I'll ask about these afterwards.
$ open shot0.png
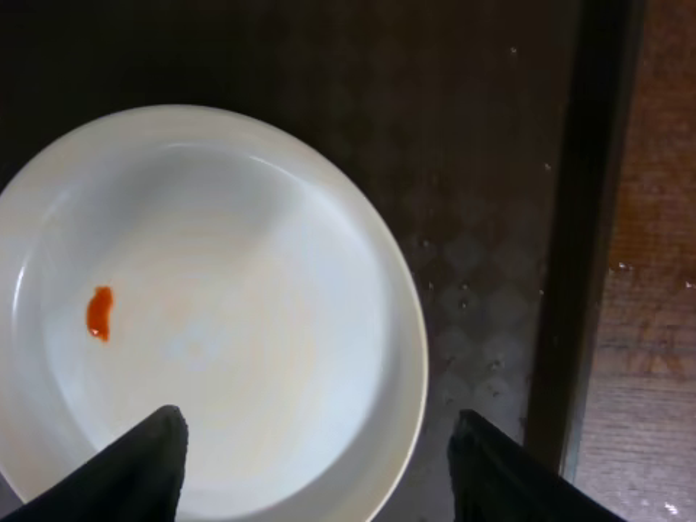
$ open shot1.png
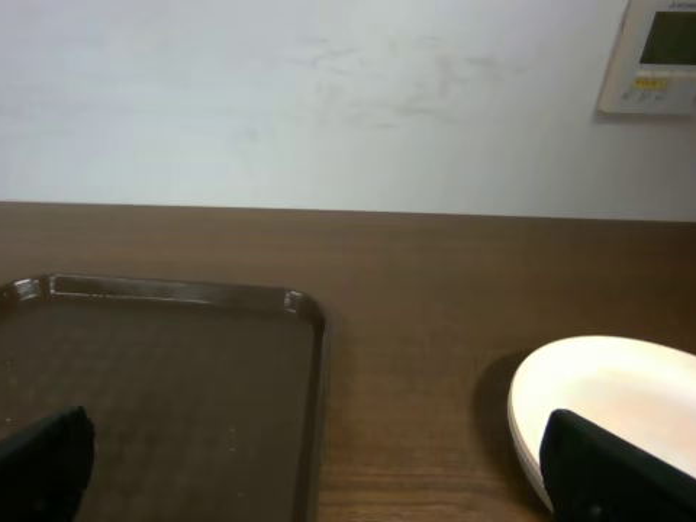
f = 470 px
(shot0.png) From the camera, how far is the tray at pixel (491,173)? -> 181 millimetres
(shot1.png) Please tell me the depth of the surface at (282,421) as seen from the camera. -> 311 millimetres
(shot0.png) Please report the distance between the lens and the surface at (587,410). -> 186 millimetres
